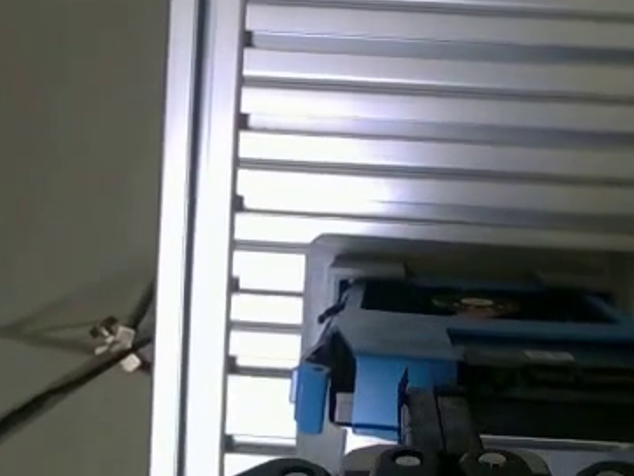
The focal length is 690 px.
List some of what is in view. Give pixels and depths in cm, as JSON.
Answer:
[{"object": "disk", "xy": [521, 354], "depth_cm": 19.0}]

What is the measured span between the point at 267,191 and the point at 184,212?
42mm

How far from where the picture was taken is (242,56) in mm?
337

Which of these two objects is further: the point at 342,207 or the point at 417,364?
the point at 342,207

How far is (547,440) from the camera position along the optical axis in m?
0.177

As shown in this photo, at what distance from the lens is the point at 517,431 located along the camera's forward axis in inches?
6.94

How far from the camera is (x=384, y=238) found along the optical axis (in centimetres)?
33.5

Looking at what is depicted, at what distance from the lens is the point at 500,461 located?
0.107 metres

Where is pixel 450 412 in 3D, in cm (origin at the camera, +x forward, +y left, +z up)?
(13.8, -2.7, -3.5)

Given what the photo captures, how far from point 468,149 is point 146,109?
0.749 m

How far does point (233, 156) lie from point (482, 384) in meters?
0.200

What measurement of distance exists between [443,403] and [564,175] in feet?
0.698

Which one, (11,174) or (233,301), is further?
(11,174)

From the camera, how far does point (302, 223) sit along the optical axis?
1.114 feet

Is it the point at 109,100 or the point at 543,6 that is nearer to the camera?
the point at 543,6

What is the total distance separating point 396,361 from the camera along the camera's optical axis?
0.569ft

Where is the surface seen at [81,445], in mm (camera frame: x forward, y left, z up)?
(1047, 339, -300)

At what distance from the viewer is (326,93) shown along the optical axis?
0.333m
